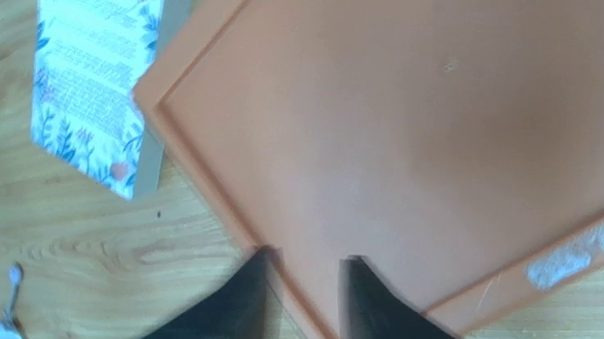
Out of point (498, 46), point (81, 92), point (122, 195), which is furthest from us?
point (122, 195)

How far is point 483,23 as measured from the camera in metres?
0.17

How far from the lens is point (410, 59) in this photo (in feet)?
0.60

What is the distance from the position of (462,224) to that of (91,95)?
0.34m

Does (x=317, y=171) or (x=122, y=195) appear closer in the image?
(x=317, y=171)

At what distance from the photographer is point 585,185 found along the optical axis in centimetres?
16.4

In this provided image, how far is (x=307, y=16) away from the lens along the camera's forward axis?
0.20 meters

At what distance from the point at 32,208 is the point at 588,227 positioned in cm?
51.7

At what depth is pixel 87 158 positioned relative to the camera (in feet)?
1.44

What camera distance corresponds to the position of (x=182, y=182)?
431 millimetres

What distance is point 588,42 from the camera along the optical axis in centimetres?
15.7

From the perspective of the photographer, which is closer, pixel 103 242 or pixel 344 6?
pixel 344 6

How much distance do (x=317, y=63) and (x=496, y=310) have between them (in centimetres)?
10.9

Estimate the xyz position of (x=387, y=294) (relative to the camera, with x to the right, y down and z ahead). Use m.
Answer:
(0.017, 0.025, 0.105)

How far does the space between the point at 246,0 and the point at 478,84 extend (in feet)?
0.30

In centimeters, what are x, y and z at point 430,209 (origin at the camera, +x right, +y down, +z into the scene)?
(4.6, 1.5, 18.9)

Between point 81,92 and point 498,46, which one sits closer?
point 498,46

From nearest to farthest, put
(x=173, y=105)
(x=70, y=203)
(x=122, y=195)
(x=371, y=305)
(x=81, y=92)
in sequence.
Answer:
(x=371, y=305), (x=173, y=105), (x=81, y=92), (x=122, y=195), (x=70, y=203)

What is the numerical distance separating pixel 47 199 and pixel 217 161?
14.17 inches

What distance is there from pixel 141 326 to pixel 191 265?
101mm

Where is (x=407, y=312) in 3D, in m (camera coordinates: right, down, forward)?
(0.019, 0.026, 0.095)

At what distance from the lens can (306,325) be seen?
0.722 ft

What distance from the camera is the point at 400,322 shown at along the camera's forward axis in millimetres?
90
